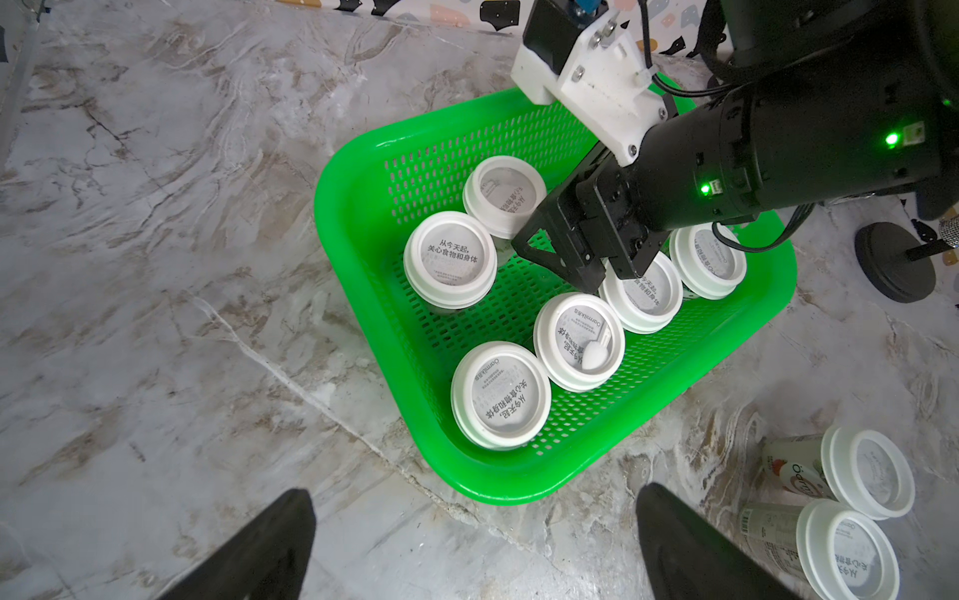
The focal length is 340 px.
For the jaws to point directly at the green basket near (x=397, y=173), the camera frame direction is up.
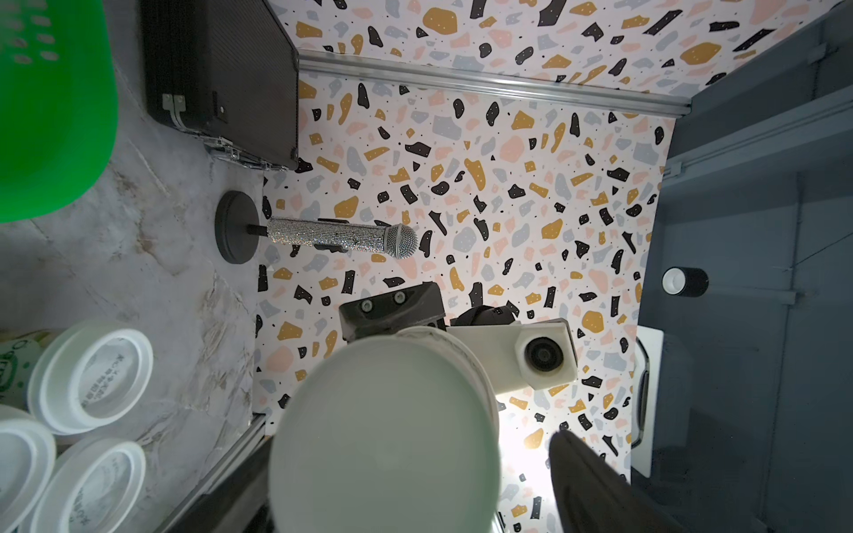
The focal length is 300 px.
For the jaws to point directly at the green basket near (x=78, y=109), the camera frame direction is up.
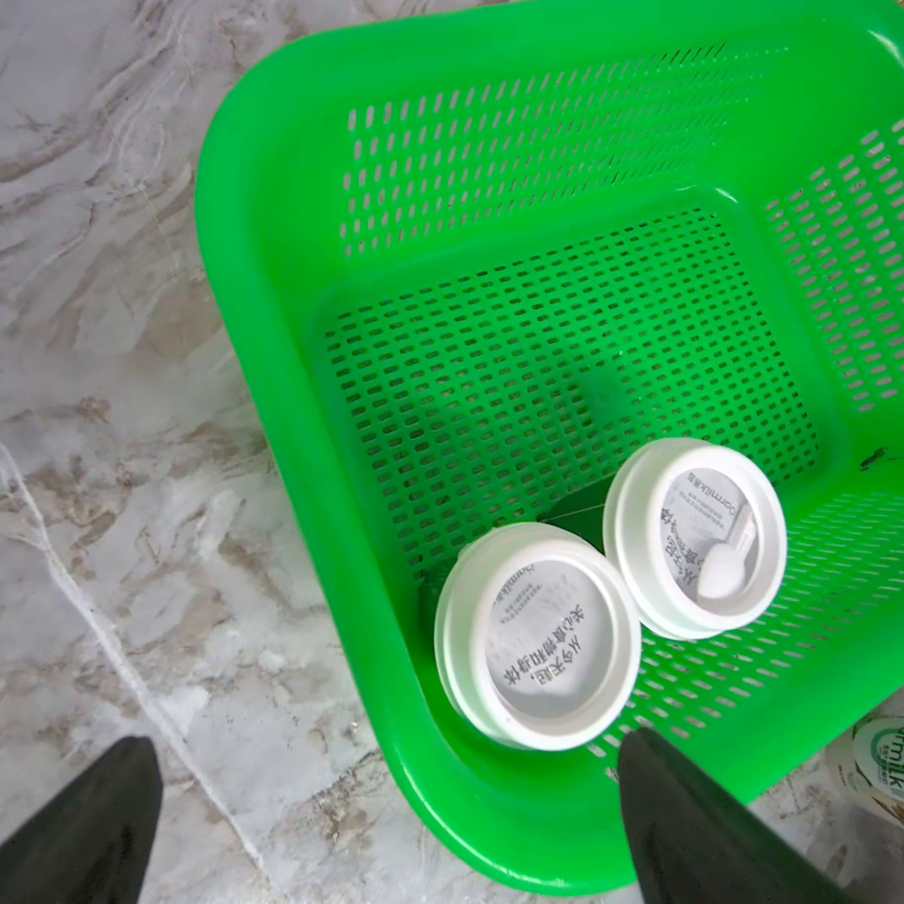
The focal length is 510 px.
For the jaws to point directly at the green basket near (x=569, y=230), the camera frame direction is up.
